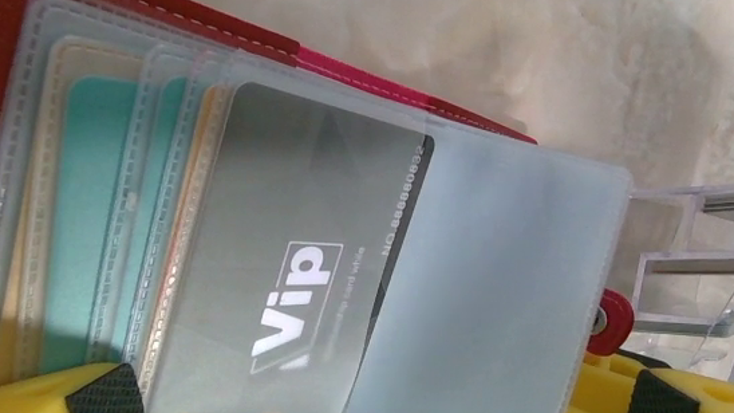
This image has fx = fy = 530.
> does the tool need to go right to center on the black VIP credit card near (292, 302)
no
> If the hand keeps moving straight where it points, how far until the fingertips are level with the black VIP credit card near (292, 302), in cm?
The black VIP credit card near (292, 302) is 2.1 cm ahead.
